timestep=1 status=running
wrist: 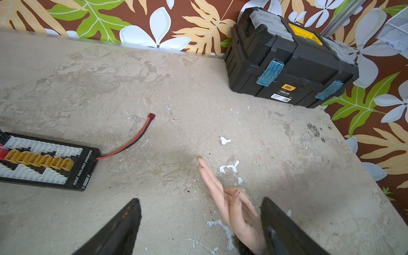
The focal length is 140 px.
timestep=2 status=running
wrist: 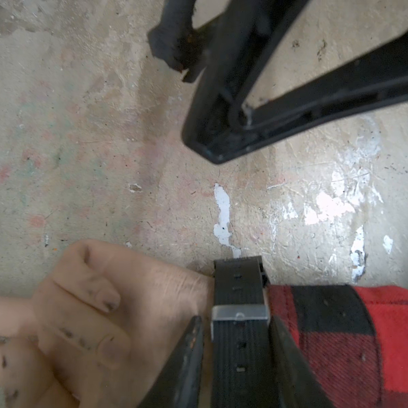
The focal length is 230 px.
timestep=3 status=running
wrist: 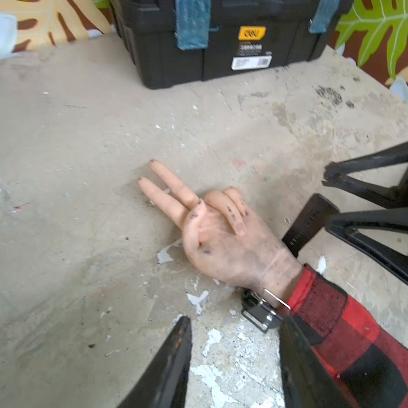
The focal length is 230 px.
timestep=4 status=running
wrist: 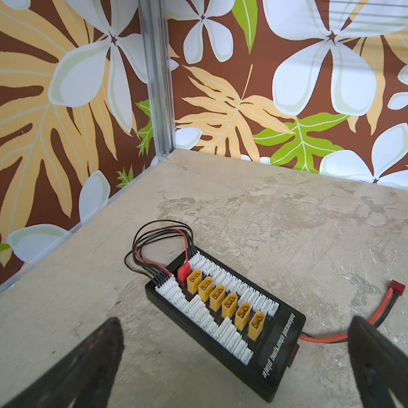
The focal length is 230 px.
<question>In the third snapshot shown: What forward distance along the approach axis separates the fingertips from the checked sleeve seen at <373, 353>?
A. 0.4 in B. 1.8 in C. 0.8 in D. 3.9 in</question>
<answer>B. 1.8 in</answer>
